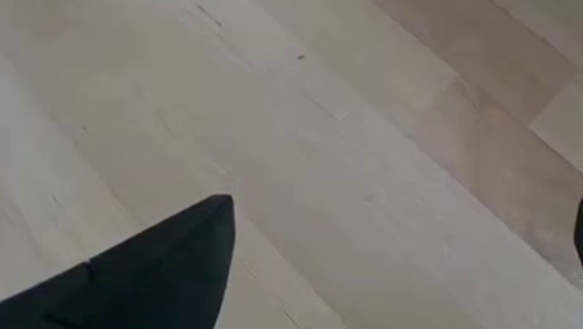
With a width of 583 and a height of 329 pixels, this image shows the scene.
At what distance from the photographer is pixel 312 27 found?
326mm

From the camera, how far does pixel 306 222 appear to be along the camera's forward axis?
29.5 centimetres

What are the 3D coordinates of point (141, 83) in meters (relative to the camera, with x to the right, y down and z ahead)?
(-0.091, -0.051, 0.344)

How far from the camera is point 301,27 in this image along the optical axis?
0.328 metres

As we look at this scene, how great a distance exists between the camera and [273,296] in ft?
0.950

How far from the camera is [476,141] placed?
28.4 cm

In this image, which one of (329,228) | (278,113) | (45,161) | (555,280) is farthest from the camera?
(45,161)

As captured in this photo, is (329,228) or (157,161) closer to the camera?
(329,228)

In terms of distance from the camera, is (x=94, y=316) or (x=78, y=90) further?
(x=78, y=90)

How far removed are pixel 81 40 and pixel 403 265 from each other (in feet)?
0.819

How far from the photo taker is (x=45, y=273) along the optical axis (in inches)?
12.78

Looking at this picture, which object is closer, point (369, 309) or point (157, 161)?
point (369, 309)

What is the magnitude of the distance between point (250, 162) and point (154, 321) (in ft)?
0.772

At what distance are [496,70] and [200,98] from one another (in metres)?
0.175

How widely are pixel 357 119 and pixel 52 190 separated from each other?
185 mm

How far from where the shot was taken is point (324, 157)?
0.992 feet

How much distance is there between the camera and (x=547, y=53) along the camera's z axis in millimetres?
286

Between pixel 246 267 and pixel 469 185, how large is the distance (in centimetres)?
12.7

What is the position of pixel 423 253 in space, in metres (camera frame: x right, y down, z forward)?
(0.069, 0.046, 0.276)

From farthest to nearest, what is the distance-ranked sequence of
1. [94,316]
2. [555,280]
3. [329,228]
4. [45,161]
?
1. [45,161]
2. [329,228]
3. [555,280]
4. [94,316]

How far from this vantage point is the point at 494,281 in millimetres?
264

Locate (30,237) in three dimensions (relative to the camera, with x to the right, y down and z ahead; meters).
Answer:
(-0.149, 0.041, 0.333)

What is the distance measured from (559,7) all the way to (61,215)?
31.4 centimetres
